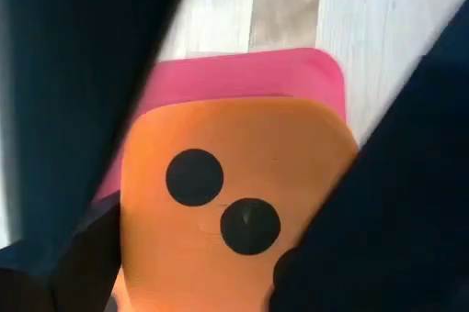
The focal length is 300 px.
Input: Q: how far are the fingertips from the orange die?
Options: 2.4 cm | 9.8 cm | 4.8 cm
Output: 2.4 cm
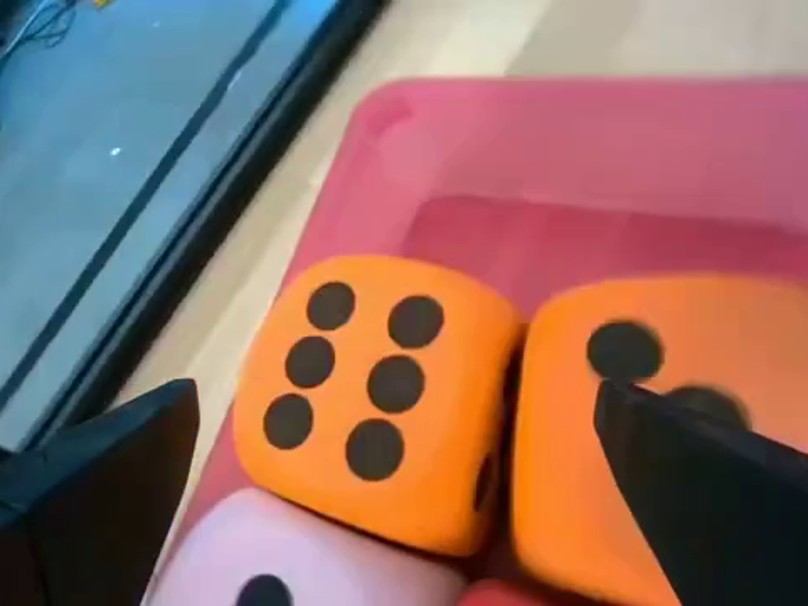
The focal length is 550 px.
Input: Q: how far are the fingertips from the orange die at (x=371, y=406)?
Options: 6.5 cm | 9.1 cm
Output: 6.5 cm
